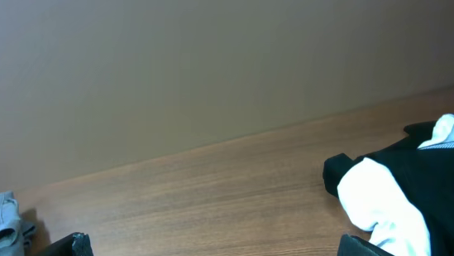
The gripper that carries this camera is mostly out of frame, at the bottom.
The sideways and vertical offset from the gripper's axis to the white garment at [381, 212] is 17.1 cm right and 10.3 cm down.
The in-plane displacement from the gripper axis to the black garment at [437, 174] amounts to 25.8 cm right and 8.5 cm down.
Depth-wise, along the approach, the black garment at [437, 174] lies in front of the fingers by 20.0 cm.
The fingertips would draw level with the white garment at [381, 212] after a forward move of 15.2 cm.
